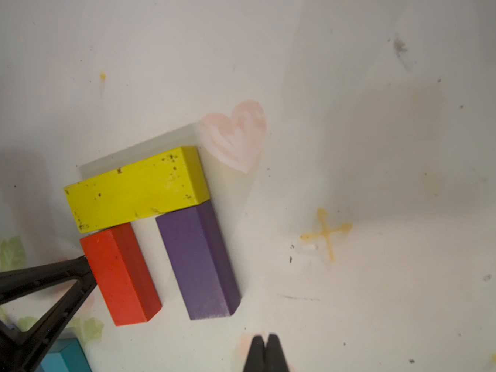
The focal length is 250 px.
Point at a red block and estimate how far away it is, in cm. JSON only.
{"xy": [112, 250], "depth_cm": 15.3}
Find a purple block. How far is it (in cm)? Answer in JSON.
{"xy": [190, 231], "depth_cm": 13.4}
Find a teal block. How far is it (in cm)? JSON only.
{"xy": [65, 364], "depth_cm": 19.5}
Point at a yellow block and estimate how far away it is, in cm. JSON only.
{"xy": [161, 185], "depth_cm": 13.4}
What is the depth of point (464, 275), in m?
0.11
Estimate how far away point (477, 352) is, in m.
0.12
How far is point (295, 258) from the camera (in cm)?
13.6
